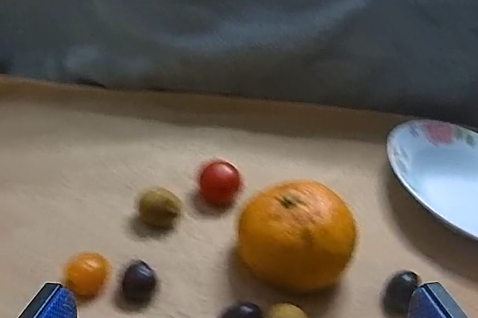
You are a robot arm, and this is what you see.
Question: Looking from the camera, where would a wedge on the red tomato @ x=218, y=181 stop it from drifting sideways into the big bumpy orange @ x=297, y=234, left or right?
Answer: right

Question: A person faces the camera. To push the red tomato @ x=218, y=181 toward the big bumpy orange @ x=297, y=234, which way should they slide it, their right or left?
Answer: left

